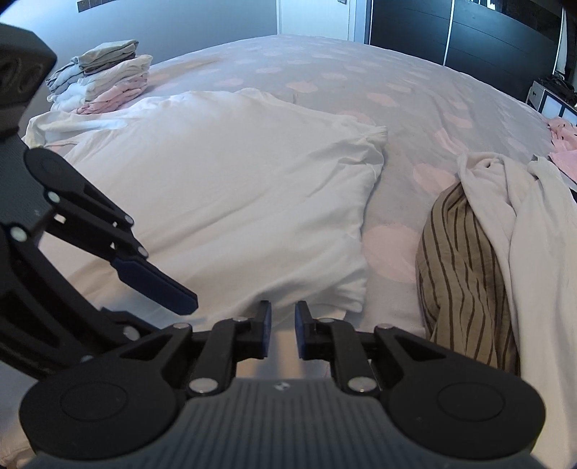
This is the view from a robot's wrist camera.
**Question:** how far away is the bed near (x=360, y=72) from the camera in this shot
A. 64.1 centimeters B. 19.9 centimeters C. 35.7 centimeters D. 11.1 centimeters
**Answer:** A

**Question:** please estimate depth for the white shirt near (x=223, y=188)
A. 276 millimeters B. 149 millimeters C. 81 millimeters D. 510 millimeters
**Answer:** A

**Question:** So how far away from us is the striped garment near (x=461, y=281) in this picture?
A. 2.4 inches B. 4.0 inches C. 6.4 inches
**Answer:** C

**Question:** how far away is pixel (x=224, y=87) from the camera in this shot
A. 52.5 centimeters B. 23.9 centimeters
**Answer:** A

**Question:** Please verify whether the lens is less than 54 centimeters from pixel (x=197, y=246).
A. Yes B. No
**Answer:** A

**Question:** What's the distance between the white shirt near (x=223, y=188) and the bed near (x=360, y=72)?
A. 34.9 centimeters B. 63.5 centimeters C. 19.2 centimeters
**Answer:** B

